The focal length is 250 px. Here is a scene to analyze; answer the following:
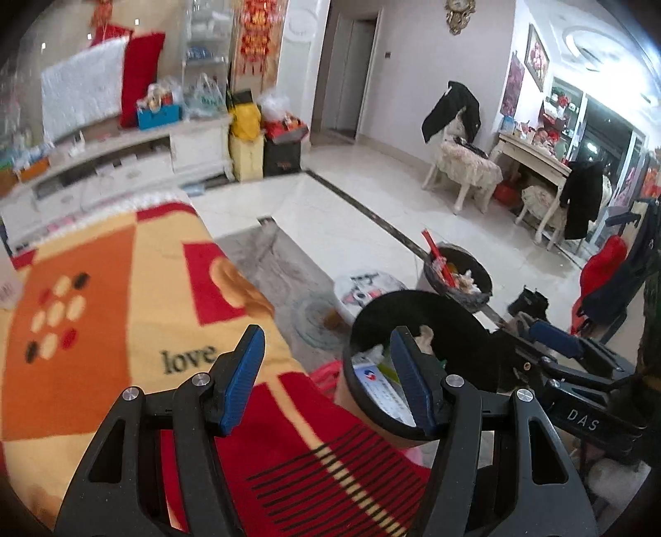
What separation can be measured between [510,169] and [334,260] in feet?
9.370

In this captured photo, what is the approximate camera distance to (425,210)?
5.677 ft

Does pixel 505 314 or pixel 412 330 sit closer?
pixel 412 330

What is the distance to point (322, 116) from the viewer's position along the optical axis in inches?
134.33

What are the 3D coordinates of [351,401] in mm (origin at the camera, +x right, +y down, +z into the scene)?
(26, 140, 246)

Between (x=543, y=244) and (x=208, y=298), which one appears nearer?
(x=208, y=298)

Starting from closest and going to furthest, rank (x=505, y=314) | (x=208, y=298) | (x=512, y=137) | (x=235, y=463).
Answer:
1. (x=235, y=463)
2. (x=208, y=298)
3. (x=505, y=314)
4. (x=512, y=137)

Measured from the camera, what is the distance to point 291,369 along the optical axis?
8.69 inches

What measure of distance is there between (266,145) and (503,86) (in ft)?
7.037

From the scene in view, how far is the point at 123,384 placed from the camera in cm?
16.0

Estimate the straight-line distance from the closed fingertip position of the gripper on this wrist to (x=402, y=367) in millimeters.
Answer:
46

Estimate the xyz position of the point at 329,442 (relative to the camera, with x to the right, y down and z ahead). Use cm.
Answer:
(0.1, 13.4, 16.6)

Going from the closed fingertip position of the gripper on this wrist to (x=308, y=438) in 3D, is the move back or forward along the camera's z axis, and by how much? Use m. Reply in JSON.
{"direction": "forward", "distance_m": 0.036}

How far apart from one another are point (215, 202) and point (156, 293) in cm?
132.6

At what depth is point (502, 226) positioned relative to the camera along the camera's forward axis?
1.841 meters

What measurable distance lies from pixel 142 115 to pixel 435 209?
7.001ft

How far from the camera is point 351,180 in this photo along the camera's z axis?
6.351ft

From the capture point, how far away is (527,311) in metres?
0.927

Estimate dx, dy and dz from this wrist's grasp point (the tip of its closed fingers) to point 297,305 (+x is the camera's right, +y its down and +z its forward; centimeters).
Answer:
(-10.6, 9.0, 77.6)

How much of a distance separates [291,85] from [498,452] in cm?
236.3

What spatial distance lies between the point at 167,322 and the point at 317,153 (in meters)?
2.525

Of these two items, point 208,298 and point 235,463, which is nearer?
point 235,463

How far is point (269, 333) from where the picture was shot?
9.65 inches

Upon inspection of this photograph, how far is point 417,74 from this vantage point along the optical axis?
80.27 inches

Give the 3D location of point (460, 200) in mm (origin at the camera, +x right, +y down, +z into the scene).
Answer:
(1010, -533, 1704)

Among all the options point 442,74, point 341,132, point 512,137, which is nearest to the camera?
point 512,137

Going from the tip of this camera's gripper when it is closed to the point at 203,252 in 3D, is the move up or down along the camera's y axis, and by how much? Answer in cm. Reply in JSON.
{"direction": "up", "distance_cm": 5.8}
